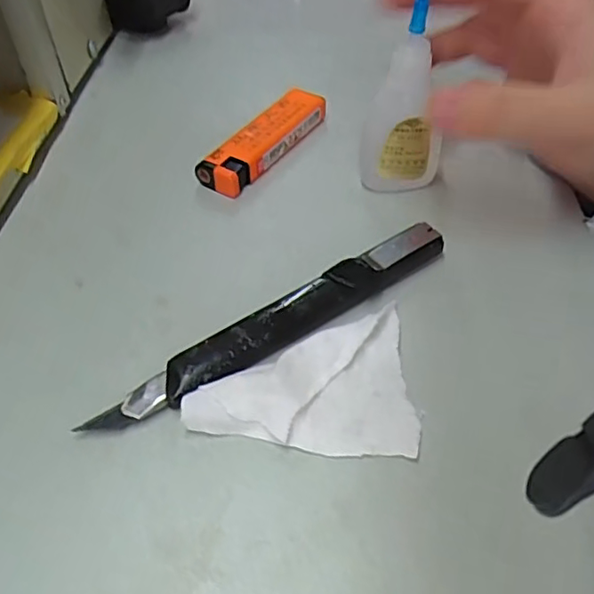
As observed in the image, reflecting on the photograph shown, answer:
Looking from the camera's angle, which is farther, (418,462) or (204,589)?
(418,462)

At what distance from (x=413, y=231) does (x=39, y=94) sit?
198 mm

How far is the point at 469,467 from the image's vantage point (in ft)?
0.580

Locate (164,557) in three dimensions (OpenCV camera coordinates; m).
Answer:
(-0.037, 0.072, 0.163)

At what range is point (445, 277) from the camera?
9.19 inches

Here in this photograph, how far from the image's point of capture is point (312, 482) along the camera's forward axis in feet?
0.579

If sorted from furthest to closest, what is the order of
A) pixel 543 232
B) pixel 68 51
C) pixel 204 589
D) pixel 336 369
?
pixel 68 51, pixel 543 232, pixel 336 369, pixel 204 589

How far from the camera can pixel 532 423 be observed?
0.185m

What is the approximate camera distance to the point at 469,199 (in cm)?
26.7

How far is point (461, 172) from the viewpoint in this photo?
27.1 cm

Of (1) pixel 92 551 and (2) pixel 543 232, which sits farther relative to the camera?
(2) pixel 543 232

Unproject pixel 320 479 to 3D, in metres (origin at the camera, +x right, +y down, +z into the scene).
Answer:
(0.007, 0.055, 0.177)

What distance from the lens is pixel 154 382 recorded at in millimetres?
194

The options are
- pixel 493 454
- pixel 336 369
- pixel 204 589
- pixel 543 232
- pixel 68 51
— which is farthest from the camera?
pixel 68 51

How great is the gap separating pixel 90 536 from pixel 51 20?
0.835 ft

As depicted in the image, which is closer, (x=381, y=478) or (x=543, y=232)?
(x=381, y=478)

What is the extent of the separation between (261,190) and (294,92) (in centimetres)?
6.5

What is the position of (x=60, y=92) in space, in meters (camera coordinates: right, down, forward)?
(-0.122, -0.106, 0.305)

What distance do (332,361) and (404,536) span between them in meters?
0.061

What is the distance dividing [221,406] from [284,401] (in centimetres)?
2.0

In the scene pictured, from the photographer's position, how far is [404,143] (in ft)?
0.822

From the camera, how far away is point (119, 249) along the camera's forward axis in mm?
246

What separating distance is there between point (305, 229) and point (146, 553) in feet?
0.470
